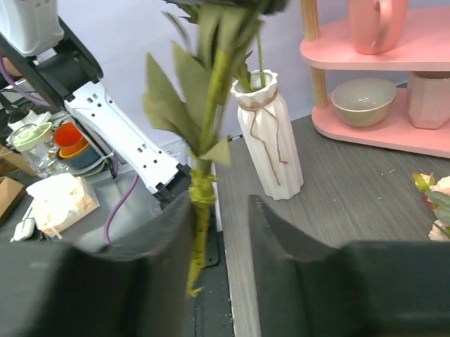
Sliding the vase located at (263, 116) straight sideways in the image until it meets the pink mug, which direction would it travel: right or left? Right
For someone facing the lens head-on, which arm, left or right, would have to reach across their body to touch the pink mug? Right
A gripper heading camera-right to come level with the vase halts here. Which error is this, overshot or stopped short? Stopped short
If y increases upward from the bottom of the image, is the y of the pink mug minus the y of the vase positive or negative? Positive
